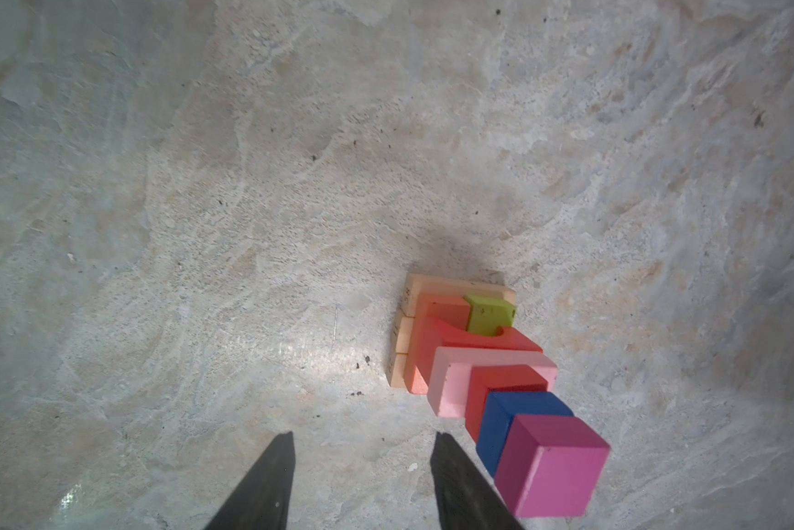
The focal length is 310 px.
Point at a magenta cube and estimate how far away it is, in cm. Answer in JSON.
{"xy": [555, 454], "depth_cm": 10.5}
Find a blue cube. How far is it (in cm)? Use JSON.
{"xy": [506, 405], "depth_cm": 12.2}
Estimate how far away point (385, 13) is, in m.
0.169
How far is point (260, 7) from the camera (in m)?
0.160
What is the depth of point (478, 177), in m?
0.200
